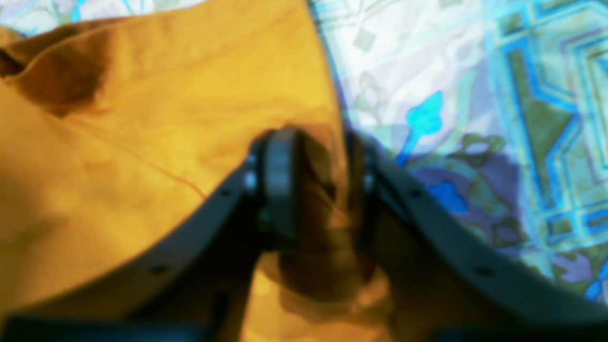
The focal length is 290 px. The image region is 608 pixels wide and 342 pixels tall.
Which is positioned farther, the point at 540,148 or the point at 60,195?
the point at 60,195

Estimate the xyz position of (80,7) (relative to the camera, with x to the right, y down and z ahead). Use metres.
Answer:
(-0.102, -0.075, 0.138)

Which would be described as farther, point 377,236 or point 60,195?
point 60,195

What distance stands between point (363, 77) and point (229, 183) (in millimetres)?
64

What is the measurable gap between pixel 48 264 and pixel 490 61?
0.710 feet

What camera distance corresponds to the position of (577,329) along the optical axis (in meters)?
0.038

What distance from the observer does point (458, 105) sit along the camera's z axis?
10.5cm

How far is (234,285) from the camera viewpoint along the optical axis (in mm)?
81

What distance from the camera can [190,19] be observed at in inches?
4.57

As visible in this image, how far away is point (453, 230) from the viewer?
6.7 cm

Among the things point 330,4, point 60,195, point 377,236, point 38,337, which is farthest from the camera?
point 60,195

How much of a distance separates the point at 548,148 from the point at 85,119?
185mm

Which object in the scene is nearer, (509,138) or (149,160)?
(509,138)

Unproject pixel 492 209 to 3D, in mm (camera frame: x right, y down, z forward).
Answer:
(70, 14, 106)

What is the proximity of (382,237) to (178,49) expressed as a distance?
0.342 feet

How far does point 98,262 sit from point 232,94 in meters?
0.104

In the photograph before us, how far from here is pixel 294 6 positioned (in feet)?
0.363

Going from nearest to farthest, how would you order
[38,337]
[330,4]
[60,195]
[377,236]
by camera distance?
[38,337]
[377,236]
[330,4]
[60,195]

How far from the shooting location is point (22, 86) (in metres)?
0.126

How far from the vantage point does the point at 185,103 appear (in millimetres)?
120

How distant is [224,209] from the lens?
0.258 ft

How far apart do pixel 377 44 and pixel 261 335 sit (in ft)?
0.414

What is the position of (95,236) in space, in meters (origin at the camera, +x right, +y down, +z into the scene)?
(-0.097, 0.031, 0.141)
